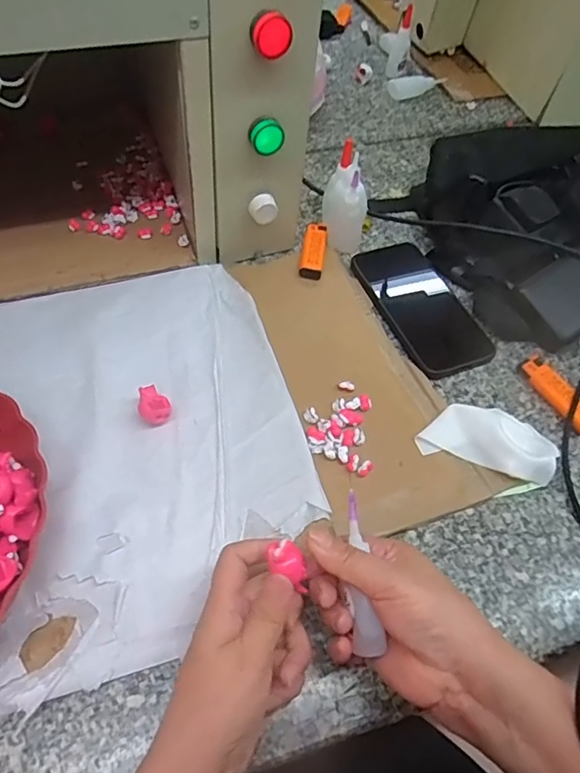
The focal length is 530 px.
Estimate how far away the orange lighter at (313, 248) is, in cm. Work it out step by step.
Opposite edges: (317, 223), (309, 279)
Physical size ≈ 6.0 cm
Size in pixels = √((317 − 309)² + (279 − 223)²) = 57 px
Depth = focal length × physical size ÷ size in pixels = 530 × 6.0 ÷ 57 = 55.8 cm
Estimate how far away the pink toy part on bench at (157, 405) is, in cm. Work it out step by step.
Opposite edges: (153, 384), (153, 426)
Physical size ≈ 3.4 cm
Size in pixels = 426 − 384 = 42 px
Depth = focal length × physical size ÷ size in pixels = 530 × 3.4 ÷ 42 = 42.9 cm
